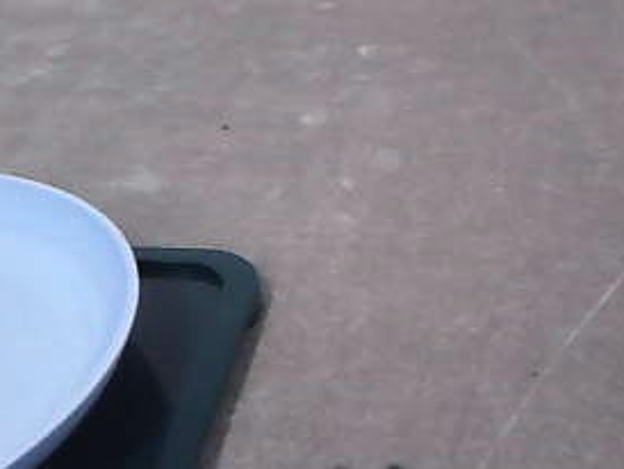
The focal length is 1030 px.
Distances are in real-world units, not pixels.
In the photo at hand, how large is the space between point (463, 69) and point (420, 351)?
0.748 ft

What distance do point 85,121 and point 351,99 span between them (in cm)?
12.6

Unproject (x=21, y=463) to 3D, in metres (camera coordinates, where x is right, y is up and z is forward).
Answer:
(-0.072, -0.057, 0.260)

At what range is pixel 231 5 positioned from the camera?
61.4cm

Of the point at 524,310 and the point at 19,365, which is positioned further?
the point at 524,310

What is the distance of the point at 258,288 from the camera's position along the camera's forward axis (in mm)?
357

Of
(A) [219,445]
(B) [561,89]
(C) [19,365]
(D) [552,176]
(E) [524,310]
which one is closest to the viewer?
(A) [219,445]

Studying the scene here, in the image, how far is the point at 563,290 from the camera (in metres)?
0.356

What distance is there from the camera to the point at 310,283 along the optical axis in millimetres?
368

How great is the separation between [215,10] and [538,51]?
0.194 meters

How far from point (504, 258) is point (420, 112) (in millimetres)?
127

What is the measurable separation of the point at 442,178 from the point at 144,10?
0.267 m

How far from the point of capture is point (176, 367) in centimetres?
32.7

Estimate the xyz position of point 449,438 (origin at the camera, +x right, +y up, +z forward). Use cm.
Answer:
(4.0, -6.0, 29.8)

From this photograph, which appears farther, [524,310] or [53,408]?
[524,310]

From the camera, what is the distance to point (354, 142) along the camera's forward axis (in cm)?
45.9

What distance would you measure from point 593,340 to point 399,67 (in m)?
0.234

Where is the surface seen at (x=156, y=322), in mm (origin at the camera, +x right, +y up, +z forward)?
(-52, -30, 348)

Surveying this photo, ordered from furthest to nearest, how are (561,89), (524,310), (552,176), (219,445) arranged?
(561,89)
(552,176)
(524,310)
(219,445)

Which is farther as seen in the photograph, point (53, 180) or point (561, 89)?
point (561, 89)

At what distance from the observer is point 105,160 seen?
17.94 inches

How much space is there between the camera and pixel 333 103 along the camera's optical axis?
1.625 ft

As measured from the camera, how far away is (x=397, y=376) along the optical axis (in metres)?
0.323
